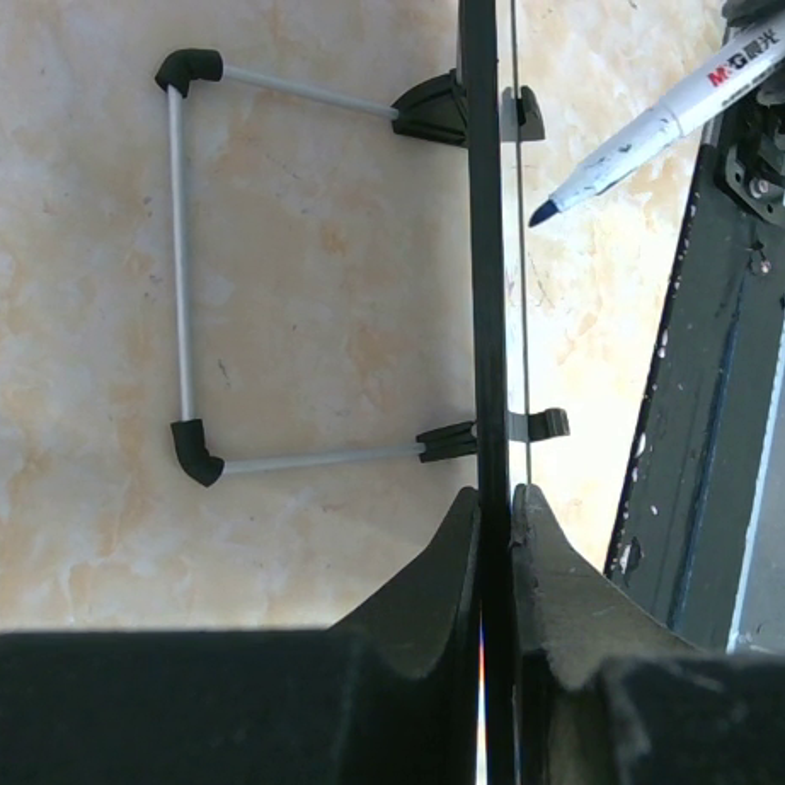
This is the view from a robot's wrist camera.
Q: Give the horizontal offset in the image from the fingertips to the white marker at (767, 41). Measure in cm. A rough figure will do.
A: 5 right
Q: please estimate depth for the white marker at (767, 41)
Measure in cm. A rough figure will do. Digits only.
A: 14
